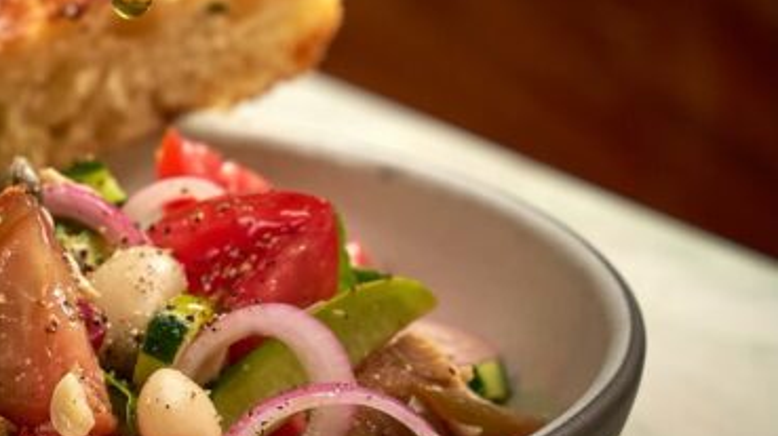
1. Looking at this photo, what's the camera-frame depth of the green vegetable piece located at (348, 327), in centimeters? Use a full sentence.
The camera sees the green vegetable piece located at (348, 327) at a depth of 73.5 cm.
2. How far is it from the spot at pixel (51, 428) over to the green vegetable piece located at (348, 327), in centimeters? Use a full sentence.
The straight-line distance between the spot at pixel (51, 428) and the green vegetable piece located at (348, 327) is 7.6 cm.
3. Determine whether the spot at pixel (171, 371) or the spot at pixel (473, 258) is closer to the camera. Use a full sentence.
Of the spot at pixel (171, 371) and the spot at pixel (473, 258), the one in front from the camera's view is the spot at pixel (171, 371).
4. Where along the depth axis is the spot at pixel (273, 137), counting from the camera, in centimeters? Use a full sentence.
Seen from the camera, the spot at pixel (273, 137) lies at a depth of 86.4 cm.
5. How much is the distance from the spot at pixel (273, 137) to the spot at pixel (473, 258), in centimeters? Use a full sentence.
The actual distance between the spot at pixel (273, 137) and the spot at pixel (473, 258) is close to 6.9 cm.
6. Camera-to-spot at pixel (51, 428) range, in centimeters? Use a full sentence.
From where the picture was taken, the spot at pixel (51, 428) is about 68.8 cm away.
